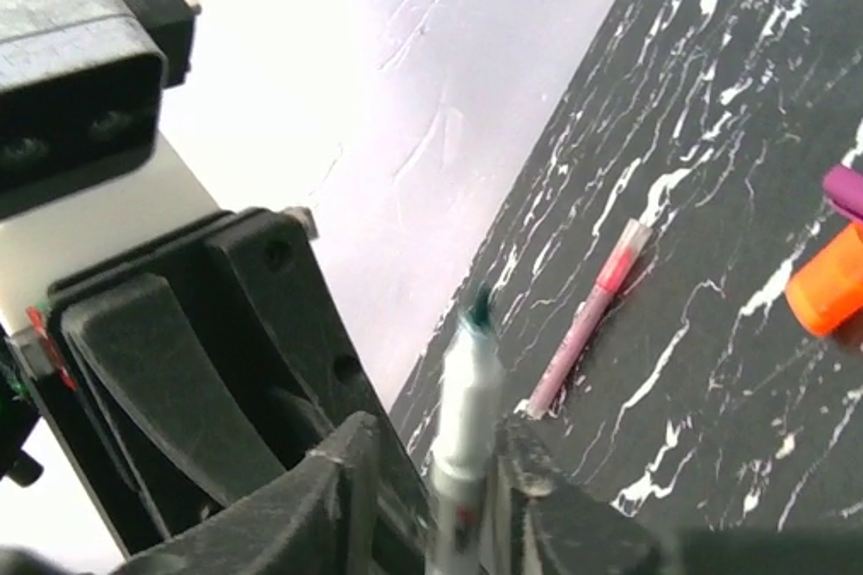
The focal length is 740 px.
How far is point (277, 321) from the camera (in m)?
0.176
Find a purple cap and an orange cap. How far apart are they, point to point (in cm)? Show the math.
Purple cap: pixel (858, 195), depth ≈ 24.6 cm
Orange cap: pixel (853, 272), depth ≈ 23.1 cm
Difference across the image ≈ 2.9 cm
Depth difference = 24.6 - 23.1 = 1.5 cm
Total distance = √(difference across the image² + depth difference²) = √(2.9² + 1.5²) = 3.3 cm
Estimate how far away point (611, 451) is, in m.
0.339
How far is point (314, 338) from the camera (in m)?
0.181
